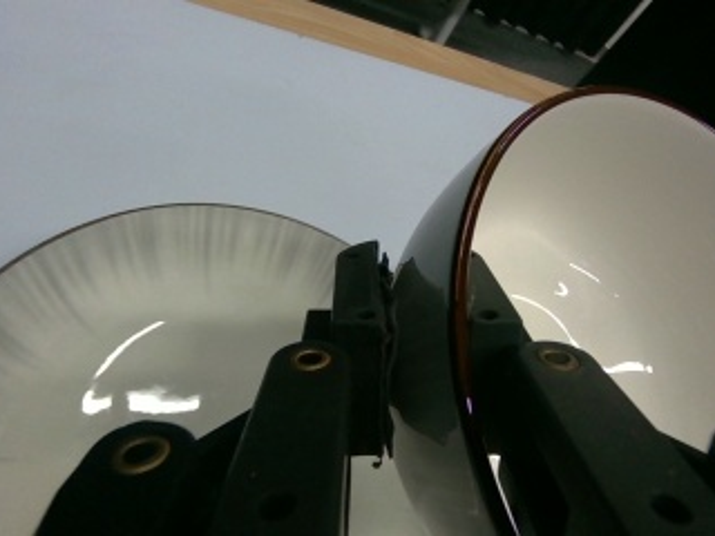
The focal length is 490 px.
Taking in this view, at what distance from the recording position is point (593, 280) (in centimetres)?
17.4

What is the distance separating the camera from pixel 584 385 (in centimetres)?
6.6

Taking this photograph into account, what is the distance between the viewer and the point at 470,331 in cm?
7.9

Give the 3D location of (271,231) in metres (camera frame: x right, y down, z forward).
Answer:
(-0.036, -0.015, 0.203)

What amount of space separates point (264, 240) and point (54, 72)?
0.472 feet

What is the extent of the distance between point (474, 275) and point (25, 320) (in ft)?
0.462

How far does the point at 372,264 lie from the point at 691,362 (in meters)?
0.138

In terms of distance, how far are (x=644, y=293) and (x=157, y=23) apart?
0.300 m

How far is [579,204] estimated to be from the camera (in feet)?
0.536

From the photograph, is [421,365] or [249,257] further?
[249,257]

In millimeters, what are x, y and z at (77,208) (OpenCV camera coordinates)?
(-117, -25, 203)

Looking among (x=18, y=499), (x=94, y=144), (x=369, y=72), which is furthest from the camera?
(x=369, y=72)

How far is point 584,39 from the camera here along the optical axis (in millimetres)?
2513

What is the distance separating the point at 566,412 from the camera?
6.0 cm

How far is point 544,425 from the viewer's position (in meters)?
0.061

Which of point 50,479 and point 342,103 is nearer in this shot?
point 50,479

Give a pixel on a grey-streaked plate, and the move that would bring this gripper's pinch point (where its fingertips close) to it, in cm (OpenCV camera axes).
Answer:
(112, 324), offset (-9.8, 1.3, 6.0)

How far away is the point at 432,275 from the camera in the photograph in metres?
0.089
